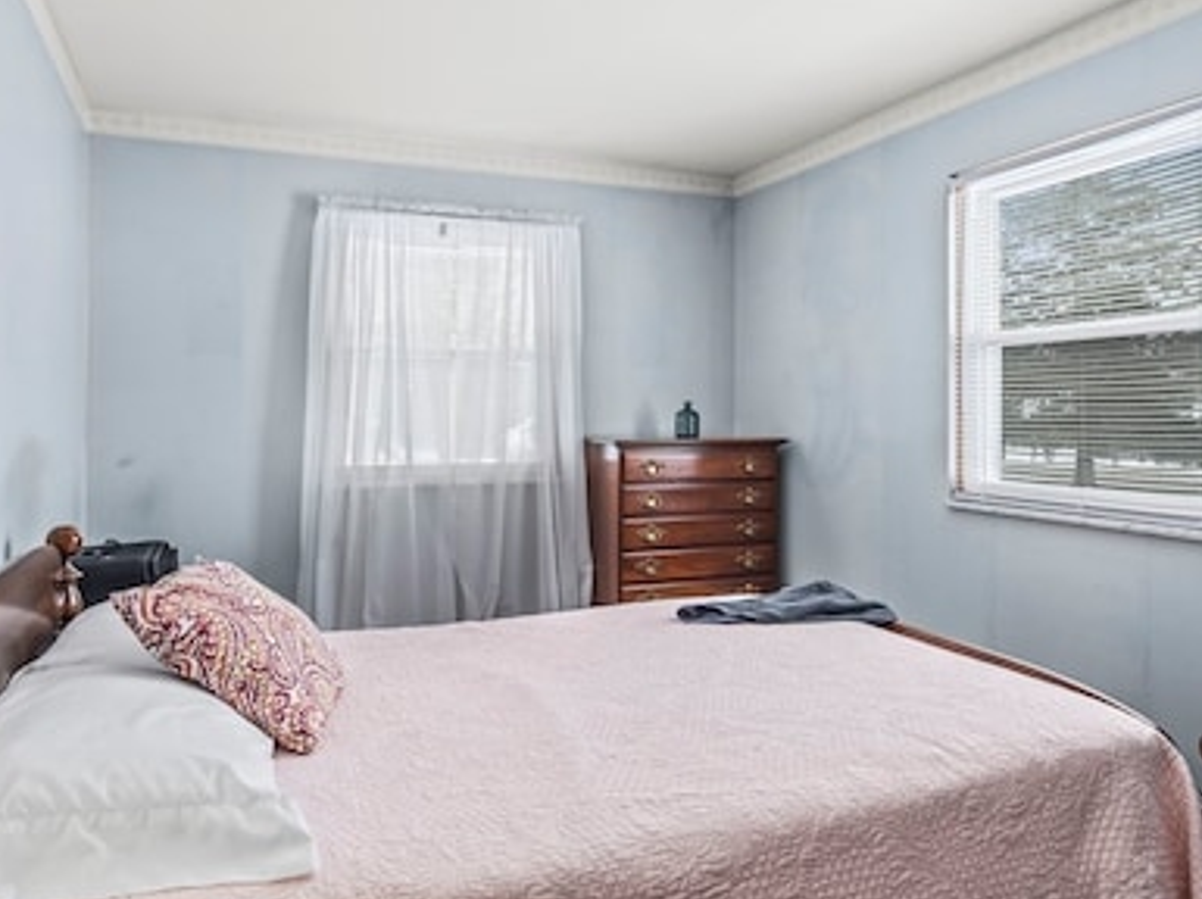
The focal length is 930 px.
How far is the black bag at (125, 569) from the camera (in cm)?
276.8
